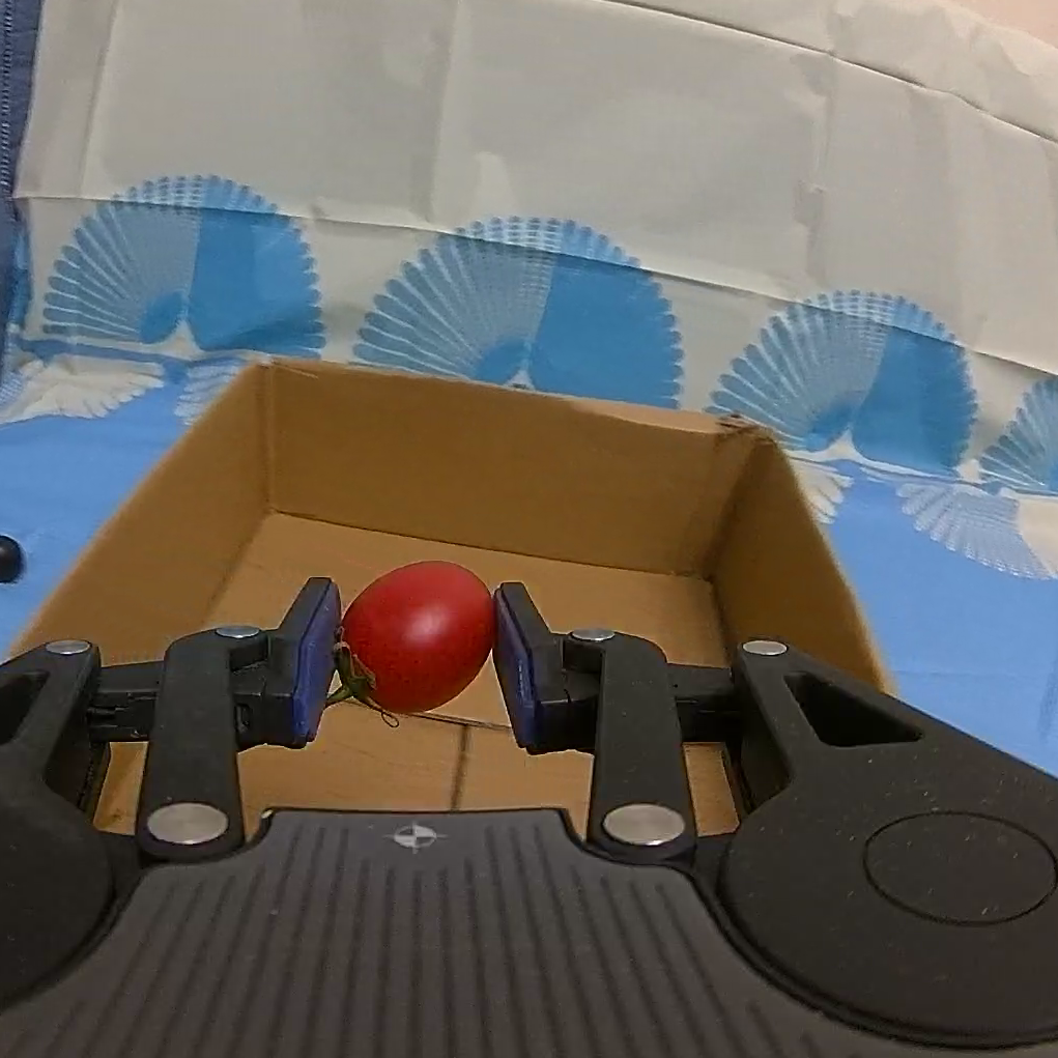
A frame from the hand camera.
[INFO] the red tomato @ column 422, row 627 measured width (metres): 0.027
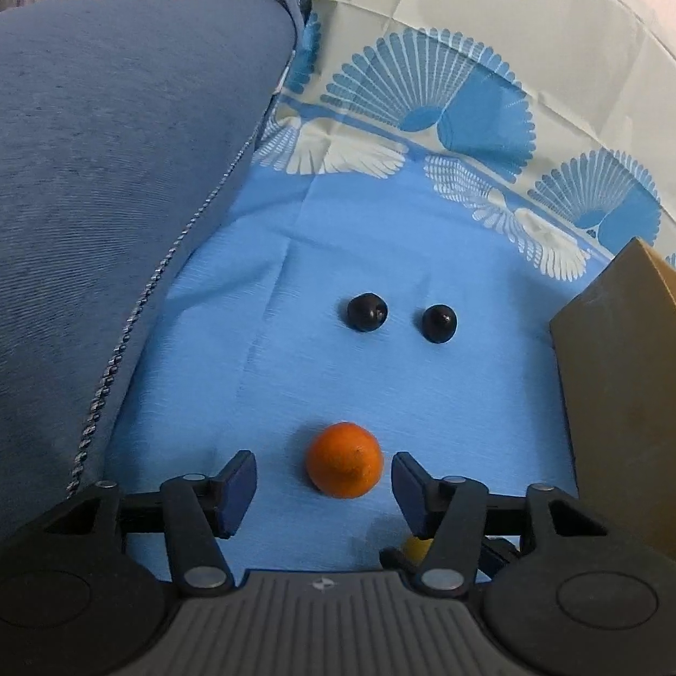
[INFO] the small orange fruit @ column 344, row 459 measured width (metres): 0.037
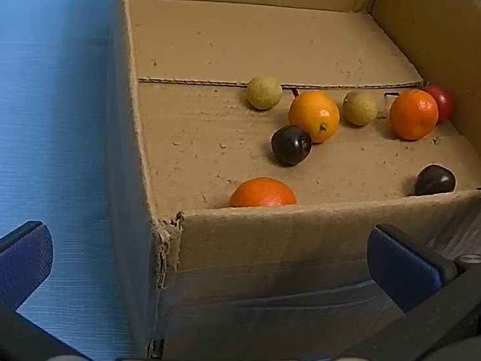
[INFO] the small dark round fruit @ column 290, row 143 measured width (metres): 0.026
